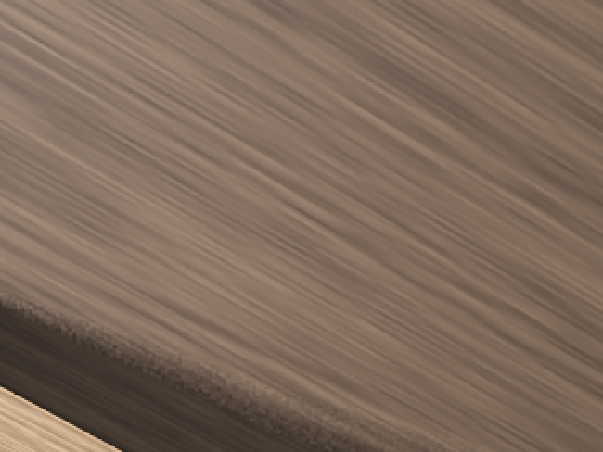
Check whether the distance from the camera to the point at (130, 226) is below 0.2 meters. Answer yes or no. no
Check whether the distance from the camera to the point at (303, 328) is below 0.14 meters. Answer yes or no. no
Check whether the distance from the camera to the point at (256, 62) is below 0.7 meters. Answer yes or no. yes
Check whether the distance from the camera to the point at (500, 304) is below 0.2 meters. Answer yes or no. no
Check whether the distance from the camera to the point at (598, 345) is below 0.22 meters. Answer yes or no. no
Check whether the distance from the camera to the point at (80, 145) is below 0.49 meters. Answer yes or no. yes
